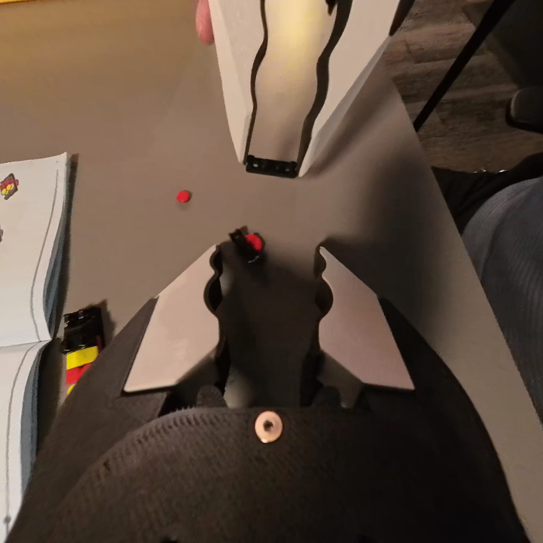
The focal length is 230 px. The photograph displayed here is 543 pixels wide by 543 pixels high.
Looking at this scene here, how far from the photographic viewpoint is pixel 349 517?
3.9 cm

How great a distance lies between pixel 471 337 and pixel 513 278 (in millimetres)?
116

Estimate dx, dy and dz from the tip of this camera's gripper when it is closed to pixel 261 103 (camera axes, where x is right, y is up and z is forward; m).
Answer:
(-0.009, 0.126, 0.039)

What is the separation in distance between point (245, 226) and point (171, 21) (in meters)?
0.228

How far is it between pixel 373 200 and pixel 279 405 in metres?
0.151

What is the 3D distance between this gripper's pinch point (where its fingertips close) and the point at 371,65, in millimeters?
102

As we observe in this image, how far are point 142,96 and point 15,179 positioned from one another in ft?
0.374

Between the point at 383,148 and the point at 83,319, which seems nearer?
the point at 83,319

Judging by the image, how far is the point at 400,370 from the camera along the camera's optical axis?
0.217 ft

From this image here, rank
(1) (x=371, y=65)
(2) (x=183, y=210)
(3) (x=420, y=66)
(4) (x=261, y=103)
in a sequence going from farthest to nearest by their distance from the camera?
(3) (x=420, y=66) > (4) (x=261, y=103) > (2) (x=183, y=210) > (1) (x=371, y=65)

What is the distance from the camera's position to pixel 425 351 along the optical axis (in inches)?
2.81

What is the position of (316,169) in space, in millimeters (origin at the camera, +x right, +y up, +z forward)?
(35, 77, 173)

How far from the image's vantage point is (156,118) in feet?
0.608

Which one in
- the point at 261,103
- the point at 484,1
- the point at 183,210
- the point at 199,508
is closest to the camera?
the point at 199,508

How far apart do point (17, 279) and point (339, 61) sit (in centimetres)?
20.9

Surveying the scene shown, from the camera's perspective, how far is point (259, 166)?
12.7cm

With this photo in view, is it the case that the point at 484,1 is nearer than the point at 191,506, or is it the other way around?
the point at 191,506

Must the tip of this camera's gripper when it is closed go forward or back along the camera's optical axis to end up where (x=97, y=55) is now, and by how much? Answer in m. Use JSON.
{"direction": "forward", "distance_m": 0.052}

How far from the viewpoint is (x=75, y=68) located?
0.200m

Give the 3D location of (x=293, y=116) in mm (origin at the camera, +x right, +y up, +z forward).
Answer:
(18, 127, 187)

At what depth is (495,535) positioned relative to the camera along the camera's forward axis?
0.040 metres

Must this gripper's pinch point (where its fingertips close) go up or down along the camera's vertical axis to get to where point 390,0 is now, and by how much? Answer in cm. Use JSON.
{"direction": "up", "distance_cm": 8.9}

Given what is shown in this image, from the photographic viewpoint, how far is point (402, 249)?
0.156m

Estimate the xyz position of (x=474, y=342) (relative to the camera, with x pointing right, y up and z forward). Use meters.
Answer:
(0.124, -0.044, 0.139)

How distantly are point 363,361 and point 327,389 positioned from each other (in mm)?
16

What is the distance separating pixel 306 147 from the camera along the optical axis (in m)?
0.117
